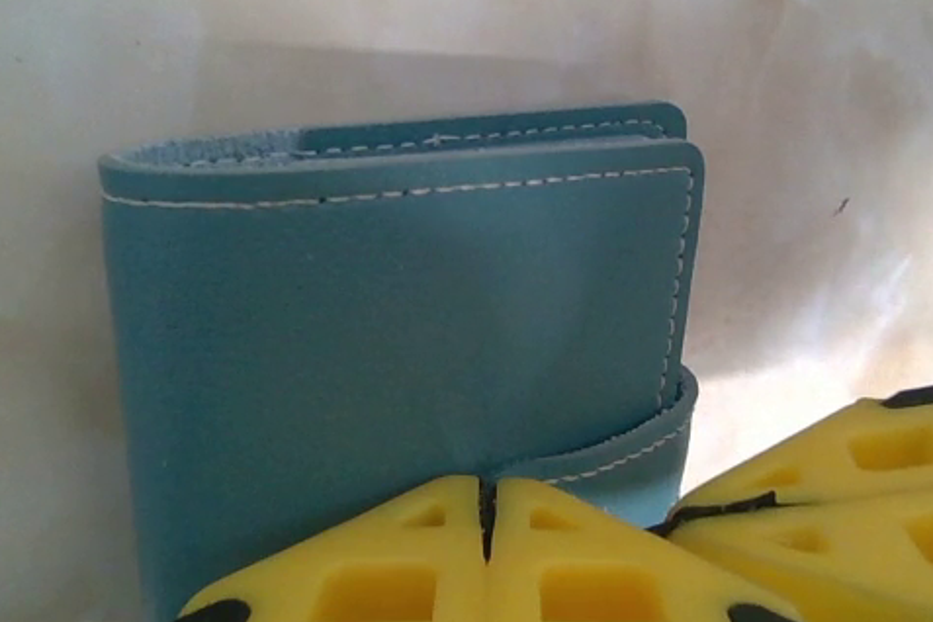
Across and up/down, how far is the card holder at 398,353 from where the TCP is pointing? left: 0.4 inches, then up: 1.0 inches
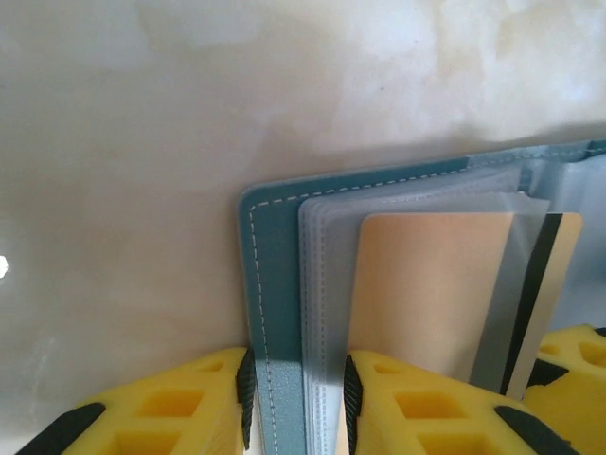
Across and up/down, how far is the teal-blue folding card holder at 271,284 from where the TCP is pointing? left: 0.3 inches, then up: 1.0 inches
